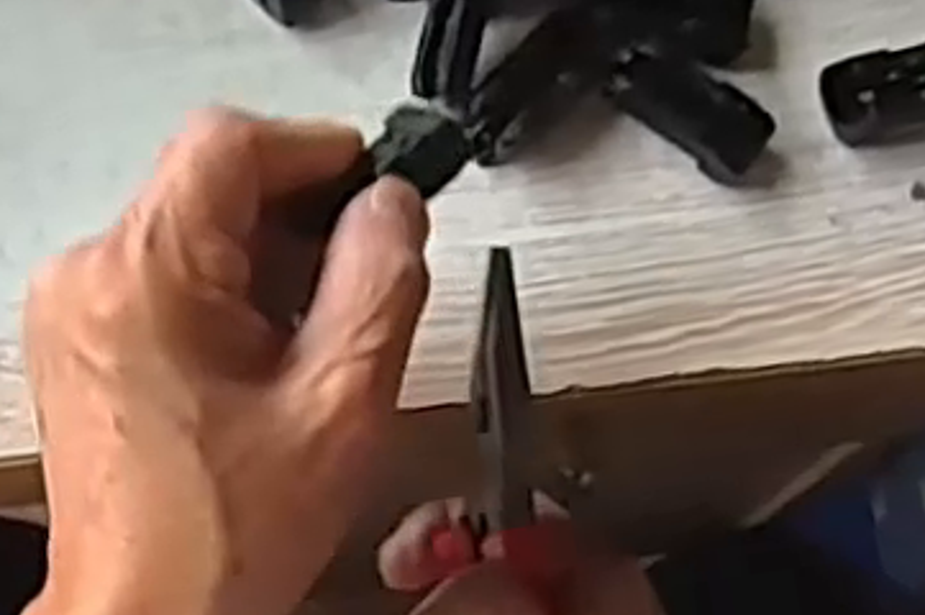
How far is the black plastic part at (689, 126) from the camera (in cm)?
42.7
